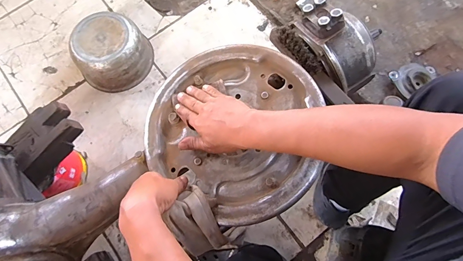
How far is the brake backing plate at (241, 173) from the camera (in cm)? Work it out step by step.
Endpoints: (234, 45), (234, 226)
Physical span ≈ 30.0 cm
Span in pixels = 226 − 45 = 181 px
Focal length ≈ 290 px
Depth = focal length × physical span / span in pixels = 290 × 30.0 / 181 = 48.1 cm
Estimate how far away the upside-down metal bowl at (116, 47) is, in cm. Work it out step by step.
Endpoints: (69, 52), (153, 52)
Physical span ≈ 26.0 cm
Span in pixels = 153 − 69 = 84 px
Depth = focal length × physical span / span in pixels = 290 × 26.0 / 84 = 89.8 cm
